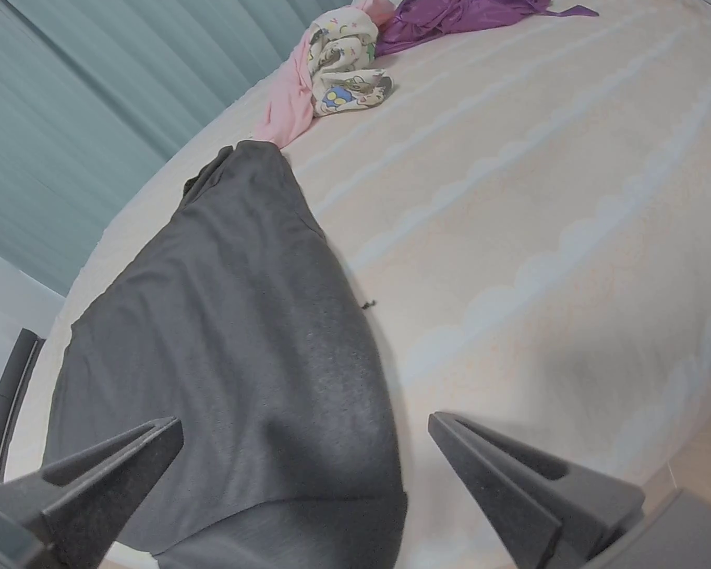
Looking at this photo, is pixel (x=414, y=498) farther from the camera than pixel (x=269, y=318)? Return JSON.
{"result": false}
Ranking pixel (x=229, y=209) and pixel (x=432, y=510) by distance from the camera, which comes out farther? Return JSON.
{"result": "pixel (x=229, y=209)"}
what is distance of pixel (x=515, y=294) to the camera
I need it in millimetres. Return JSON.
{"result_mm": 116}
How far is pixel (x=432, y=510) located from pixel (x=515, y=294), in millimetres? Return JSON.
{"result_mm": 94}
